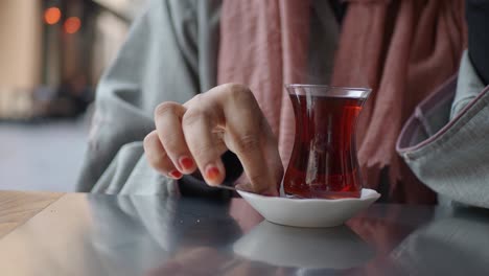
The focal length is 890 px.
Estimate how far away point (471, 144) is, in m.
0.769
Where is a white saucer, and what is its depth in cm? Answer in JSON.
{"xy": [309, 208], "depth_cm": 66.4}
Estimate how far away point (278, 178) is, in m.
0.730
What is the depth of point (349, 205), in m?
0.670
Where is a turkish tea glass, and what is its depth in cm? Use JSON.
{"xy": [325, 142], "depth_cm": 69.3}
